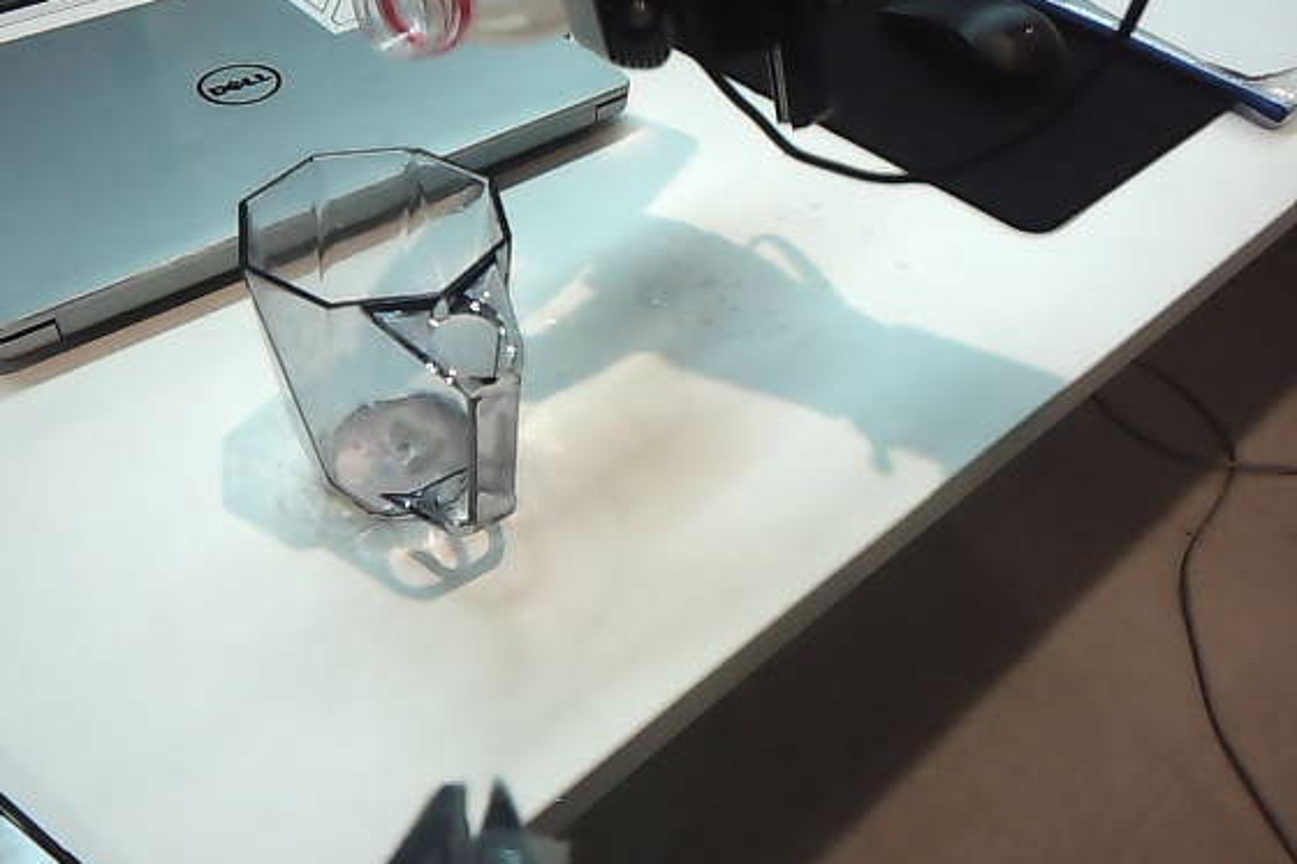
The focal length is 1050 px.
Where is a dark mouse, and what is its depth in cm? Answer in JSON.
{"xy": [997, 33], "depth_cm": 56.2}
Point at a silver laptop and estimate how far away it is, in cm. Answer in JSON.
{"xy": [63, 172], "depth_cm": 46.0}
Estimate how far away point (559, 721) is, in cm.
30.8
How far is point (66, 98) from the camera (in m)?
0.505
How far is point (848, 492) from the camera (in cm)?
37.3
